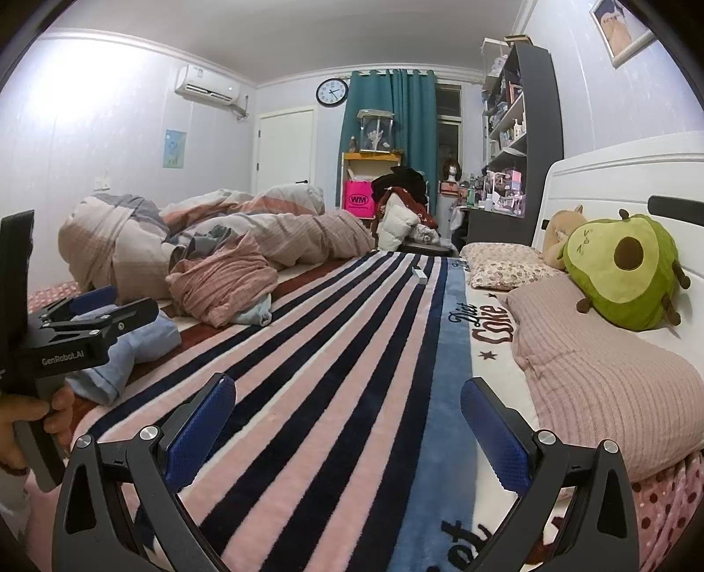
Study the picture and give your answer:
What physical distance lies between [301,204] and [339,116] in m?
2.54

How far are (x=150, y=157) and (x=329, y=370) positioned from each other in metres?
2.76

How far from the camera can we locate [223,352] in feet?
1.41

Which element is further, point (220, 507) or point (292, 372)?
point (292, 372)

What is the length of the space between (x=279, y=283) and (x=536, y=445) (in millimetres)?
806

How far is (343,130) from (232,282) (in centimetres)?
289.0

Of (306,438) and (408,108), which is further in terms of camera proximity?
(408,108)

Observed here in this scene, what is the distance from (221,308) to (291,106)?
3.49 meters

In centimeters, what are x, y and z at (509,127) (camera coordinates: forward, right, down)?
(152.4, 126.6, -133.3)

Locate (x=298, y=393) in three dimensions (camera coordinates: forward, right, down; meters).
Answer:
(0.352, -0.067, 0.131)

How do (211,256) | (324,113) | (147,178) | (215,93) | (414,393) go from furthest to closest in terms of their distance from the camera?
(324,113) → (215,93) → (147,178) → (211,256) → (414,393)

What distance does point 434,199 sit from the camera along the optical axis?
2742 millimetres

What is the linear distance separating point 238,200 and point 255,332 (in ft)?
2.04

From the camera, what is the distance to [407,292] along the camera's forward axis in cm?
79.0

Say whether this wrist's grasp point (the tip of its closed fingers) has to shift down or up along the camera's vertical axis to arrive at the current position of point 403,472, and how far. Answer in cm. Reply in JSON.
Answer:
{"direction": "down", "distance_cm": 14.4}

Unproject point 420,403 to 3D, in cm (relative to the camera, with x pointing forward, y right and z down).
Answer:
(34.1, 10.0, 14.4)

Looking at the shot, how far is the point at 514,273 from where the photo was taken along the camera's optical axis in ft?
2.61

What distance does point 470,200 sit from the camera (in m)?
1.51

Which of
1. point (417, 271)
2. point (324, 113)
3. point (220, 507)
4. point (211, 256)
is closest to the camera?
point (220, 507)

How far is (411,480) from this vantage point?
223mm

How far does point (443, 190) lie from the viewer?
2.72m

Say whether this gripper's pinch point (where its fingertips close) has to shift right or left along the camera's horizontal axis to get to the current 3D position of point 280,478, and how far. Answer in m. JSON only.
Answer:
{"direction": "left", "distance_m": 0.067}

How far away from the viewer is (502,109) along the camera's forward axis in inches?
57.44

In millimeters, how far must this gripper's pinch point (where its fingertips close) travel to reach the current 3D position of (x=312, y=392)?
251

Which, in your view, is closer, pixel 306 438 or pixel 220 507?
pixel 220 507

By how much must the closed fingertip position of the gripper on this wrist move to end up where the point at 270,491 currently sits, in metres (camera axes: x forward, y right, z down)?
(0.073, -0.074, 0.147)

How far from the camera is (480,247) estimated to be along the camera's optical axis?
1.19 m
